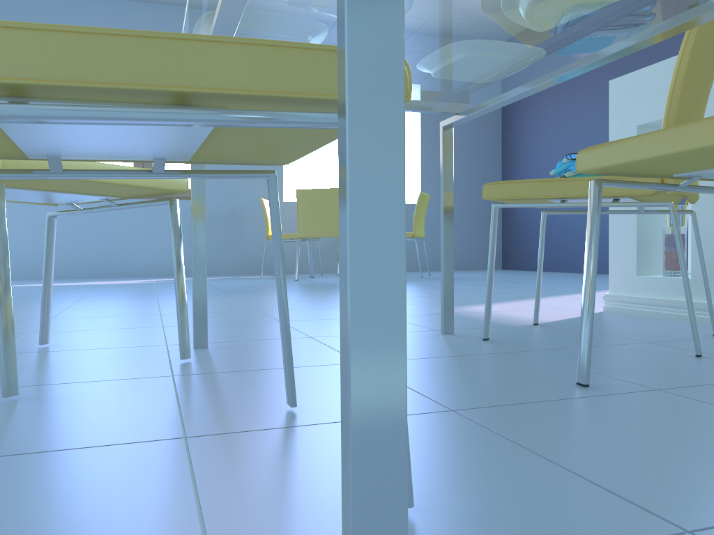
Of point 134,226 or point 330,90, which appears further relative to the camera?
point 134,226

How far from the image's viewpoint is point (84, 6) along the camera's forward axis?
5.46m

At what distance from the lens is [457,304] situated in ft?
8.16

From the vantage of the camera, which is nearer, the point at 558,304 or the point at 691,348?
the point at 691,348

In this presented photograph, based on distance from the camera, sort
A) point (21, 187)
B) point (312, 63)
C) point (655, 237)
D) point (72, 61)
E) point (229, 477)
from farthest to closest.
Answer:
1. point (655, 237)
2. point (21, 187)
3. point (229, 477)
4. point (312, 63)
5. point (72, 61)

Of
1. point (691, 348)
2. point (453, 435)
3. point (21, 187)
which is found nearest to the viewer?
point (453, 435)

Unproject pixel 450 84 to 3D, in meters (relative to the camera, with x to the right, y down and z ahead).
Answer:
(0.20, -0.40, 1.34)

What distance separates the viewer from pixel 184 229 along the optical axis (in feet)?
18.9

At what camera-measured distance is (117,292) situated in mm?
3502

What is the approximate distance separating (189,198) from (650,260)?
15.2 ft

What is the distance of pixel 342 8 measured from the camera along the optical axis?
12.2 inches

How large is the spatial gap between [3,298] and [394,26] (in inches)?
33.1

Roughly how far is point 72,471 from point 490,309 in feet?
3.49

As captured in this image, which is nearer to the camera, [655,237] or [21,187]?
[21,187]

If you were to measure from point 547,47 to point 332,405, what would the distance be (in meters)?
0.73

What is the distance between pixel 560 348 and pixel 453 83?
62 cm

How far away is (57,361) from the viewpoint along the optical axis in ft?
4.14

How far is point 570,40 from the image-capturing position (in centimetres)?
106

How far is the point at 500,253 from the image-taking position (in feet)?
22.5

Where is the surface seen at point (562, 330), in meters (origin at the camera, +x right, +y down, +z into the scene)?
(0.55, 0.17, 1.67)

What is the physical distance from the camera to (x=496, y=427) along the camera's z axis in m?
0.76

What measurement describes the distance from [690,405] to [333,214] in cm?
393

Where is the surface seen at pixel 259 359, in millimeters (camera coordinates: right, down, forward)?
(-200, 187, 1264)
